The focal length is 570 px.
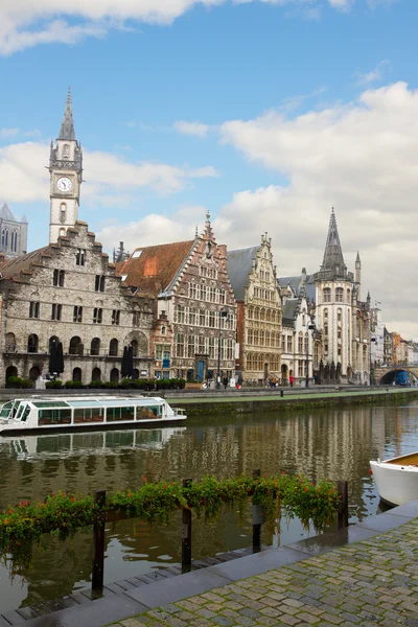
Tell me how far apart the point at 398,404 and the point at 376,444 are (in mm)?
43295

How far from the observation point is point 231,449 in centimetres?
2967

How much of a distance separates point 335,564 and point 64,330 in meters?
46.5

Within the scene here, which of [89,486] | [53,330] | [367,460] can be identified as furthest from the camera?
[53,330]

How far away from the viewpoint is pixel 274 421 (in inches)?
1779

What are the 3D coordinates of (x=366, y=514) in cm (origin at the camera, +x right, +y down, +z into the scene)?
(473, 605, 1709)

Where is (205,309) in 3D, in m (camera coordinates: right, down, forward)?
(-0.44, -0.44, 68.19)

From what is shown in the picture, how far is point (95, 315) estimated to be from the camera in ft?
184

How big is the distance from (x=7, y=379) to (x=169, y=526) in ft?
114

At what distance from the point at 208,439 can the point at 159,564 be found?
2086 centimetres

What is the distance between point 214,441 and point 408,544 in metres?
22.0

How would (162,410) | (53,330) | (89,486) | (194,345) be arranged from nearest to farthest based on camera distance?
(89,486), (162,410), (53,330), (194,345)

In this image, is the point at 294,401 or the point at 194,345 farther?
the point at 194,345

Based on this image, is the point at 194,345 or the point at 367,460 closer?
the point at 367,460

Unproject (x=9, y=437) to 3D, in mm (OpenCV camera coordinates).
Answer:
(-10954, 6814, 31266)

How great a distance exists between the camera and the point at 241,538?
46.8 feet

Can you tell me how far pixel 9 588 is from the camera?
1118 cm

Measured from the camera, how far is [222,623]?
749 centimetres

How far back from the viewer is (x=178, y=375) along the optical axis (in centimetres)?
6419

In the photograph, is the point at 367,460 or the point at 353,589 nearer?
the point at 353,589

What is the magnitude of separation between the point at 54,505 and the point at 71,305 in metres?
45.4

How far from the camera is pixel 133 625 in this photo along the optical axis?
7.47 meters

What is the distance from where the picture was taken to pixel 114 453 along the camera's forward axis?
27.7 meters
